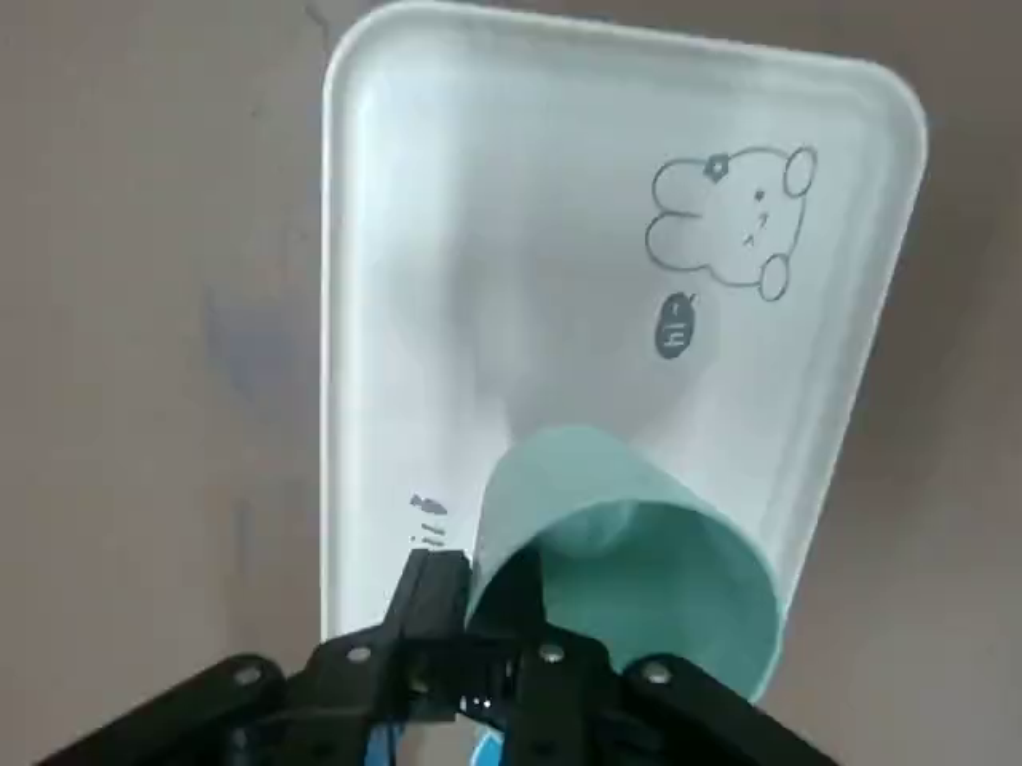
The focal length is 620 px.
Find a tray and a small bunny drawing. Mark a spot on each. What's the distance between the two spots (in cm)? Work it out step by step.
Tray: at (607, 272), depth ≈ 24.5 cm
Small bunny drawing: at (735, 216), depth ≈ 24.2 cm
Gap across the image ≈ 5.4 cm
Depth gap = 24.5 − 24.2 = 0.3 cm
Total distance = √(gap across the image² + depth gap²) = √(5.4² + 0.3²) = 5.4 cm
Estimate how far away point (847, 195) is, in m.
0.241
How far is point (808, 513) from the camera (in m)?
0.287
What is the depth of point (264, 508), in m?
0.272
